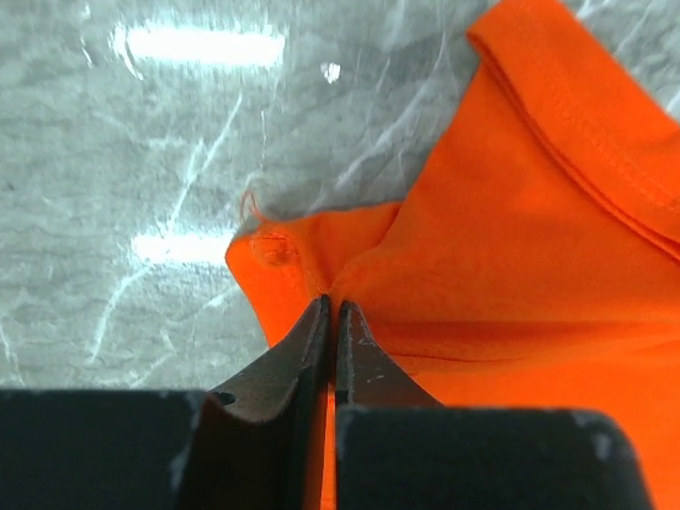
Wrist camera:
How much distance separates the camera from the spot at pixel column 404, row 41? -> around 0.173 meters
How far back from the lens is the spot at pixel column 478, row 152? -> around 0.186 meters
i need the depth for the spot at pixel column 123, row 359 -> around 0.213 meters
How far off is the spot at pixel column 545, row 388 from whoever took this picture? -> around 0.215 meters
